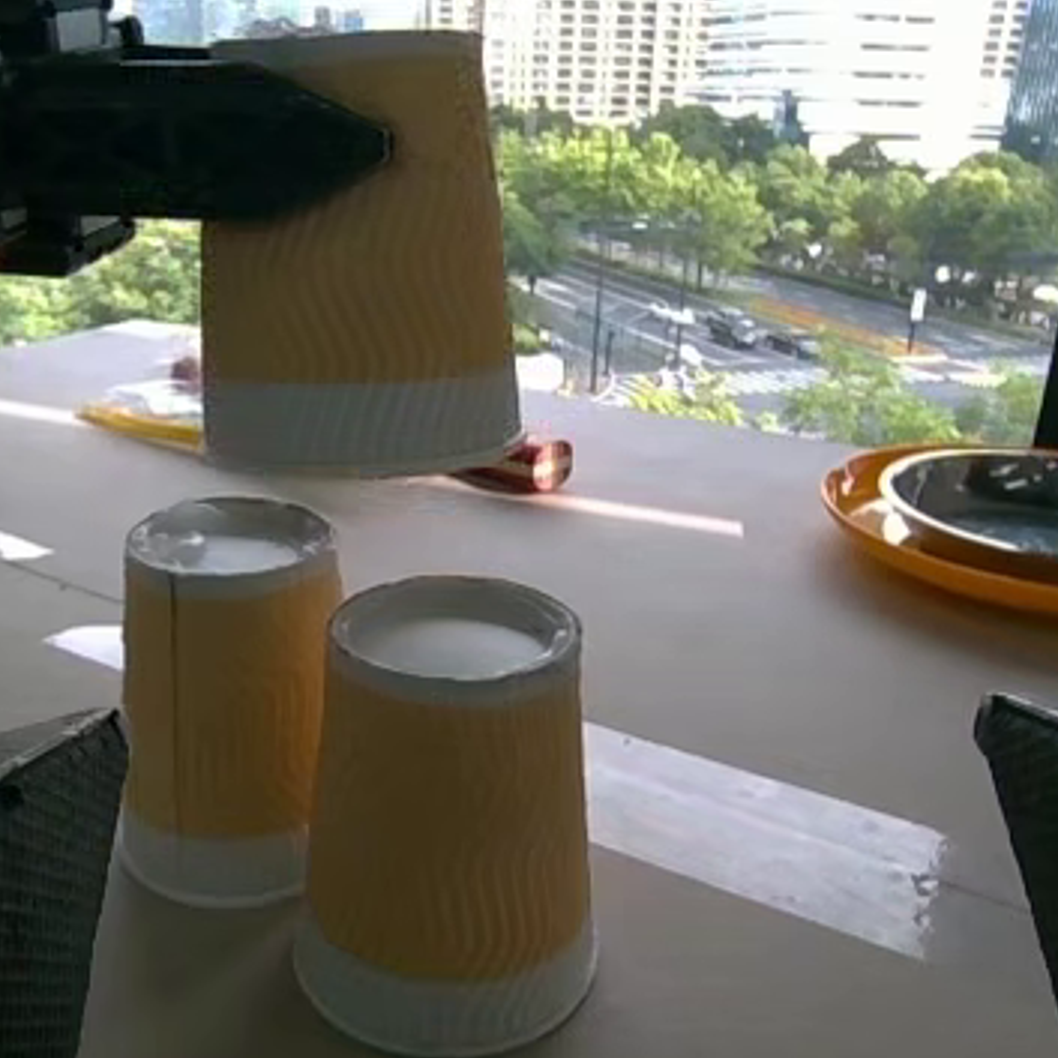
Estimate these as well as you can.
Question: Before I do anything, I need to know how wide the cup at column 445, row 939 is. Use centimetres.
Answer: 5.9

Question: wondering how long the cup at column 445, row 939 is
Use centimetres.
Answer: 10.3

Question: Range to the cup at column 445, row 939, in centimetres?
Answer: 25.1

